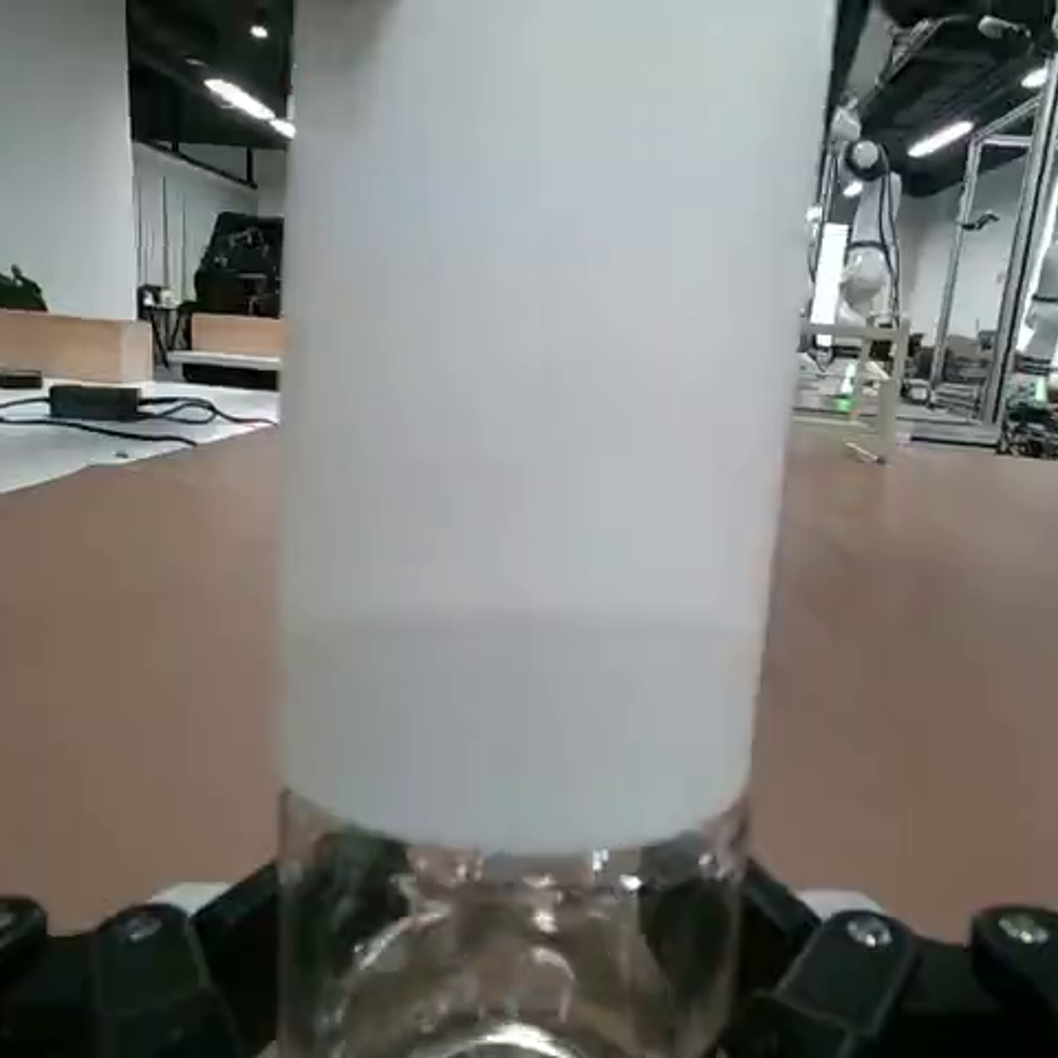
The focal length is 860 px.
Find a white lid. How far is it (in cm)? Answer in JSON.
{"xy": [543, 397], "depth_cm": 7.7}
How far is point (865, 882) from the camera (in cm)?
21.2
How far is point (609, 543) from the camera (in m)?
0.08
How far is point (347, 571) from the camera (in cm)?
8.5
